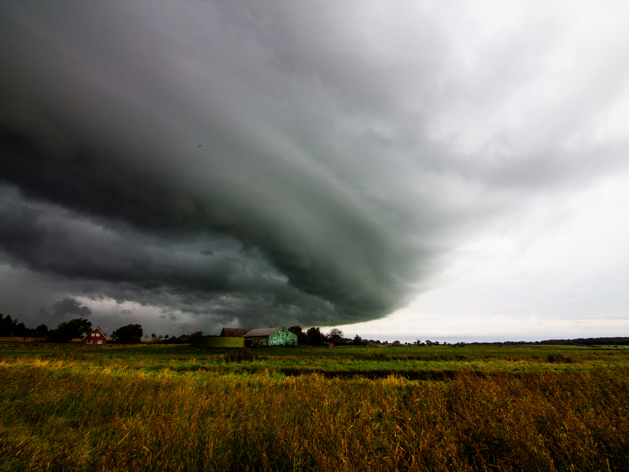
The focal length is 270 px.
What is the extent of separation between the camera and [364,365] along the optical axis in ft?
112

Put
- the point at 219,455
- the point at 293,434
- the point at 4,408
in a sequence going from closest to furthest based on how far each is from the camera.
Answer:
the point at 219,455 < the point at 293,434 < the point at 4,408

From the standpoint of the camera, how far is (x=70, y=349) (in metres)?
54.0

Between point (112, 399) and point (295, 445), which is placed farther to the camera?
point (112, 399)

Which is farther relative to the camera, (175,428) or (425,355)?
(425,355)

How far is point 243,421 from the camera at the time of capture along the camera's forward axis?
23.0 feet

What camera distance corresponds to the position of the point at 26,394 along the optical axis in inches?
385

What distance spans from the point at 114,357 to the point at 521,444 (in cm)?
5018

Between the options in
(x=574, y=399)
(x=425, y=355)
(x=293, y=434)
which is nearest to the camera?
(x=293, y=434)

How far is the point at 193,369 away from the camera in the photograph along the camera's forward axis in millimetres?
28057

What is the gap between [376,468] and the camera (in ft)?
13.6

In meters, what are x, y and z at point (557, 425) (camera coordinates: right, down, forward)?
(5.82, 4.62, 6.54)

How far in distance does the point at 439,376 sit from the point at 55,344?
3874 inches

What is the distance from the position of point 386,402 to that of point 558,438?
4635 millimetres

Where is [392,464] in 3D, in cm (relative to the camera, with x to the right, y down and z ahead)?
(125, 370, 431)

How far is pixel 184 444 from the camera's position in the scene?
534 cm

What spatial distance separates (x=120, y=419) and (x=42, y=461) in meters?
2.50

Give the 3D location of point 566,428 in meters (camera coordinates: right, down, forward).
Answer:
(5.60, 4.35, 6.07)

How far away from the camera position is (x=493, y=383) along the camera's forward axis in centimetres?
1216

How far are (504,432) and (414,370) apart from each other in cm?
2632

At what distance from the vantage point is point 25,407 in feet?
27.8

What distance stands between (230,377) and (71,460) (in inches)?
585

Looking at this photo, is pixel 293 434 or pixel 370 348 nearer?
pixel 293 434
